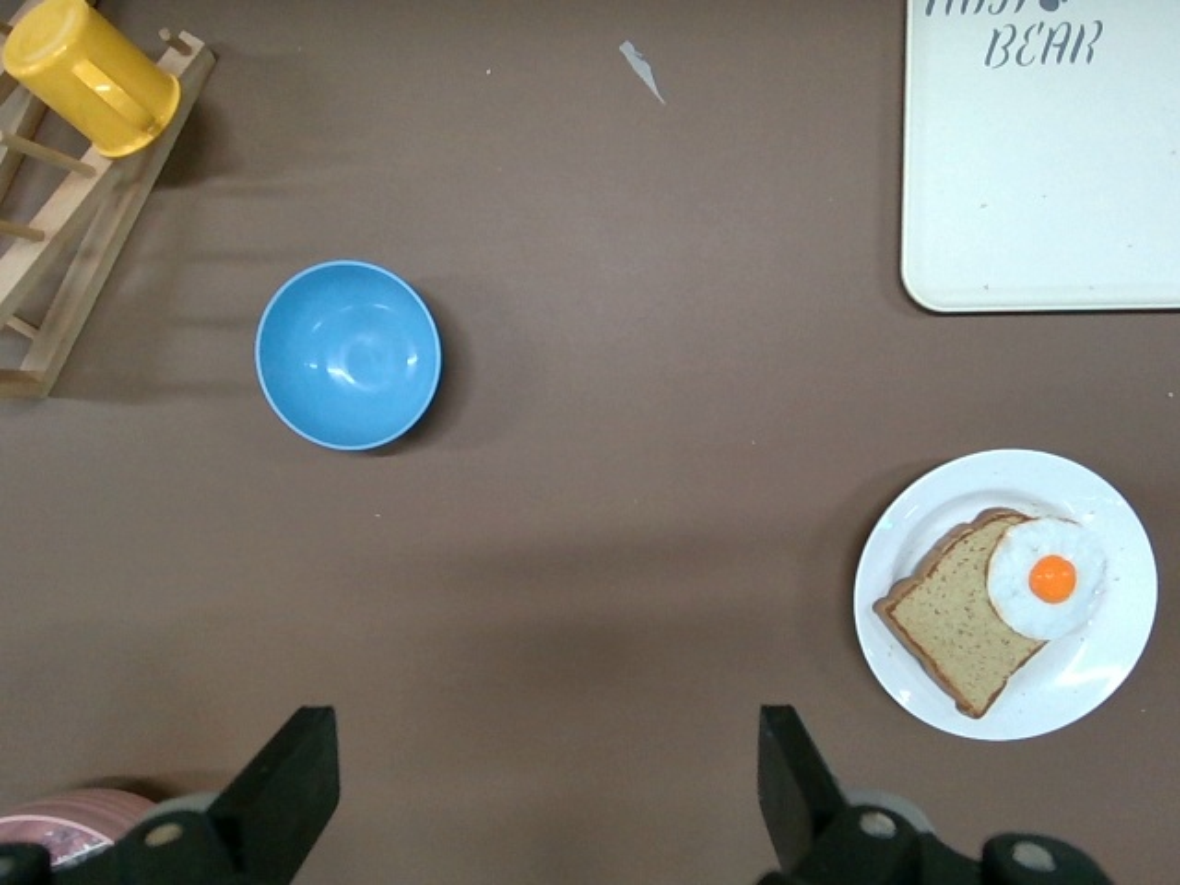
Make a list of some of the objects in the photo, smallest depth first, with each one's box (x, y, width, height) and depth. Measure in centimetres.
- yellow mug: [4, 0, 177, 157]; 43.8 cm
- pink bowl: [0, 789, 155, 79]; 51.2 cm
- fried egg: [986, 518, 120, 122]; 51.7 cm
- white tray: [902, 0, 278, 312]; 52.4 cm
- bread slice: [874, 509, 170, 210]; 52.9 cm
- white paper scrap: [620, 41, 46, 62]; 53.1 cm
- white plate: [854, 450, 304, 291]; 54.0 cm
- wooden mug rack: [0, 30, 216, 368]; 54.3 cm
- blue bowl: [256, 260, 186, 190]; 54.9 cm

